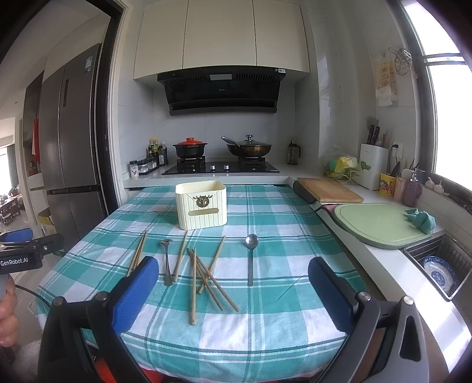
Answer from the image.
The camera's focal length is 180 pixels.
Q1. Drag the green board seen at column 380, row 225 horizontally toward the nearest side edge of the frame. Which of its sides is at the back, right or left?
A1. left

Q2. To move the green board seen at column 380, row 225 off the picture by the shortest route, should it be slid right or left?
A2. right

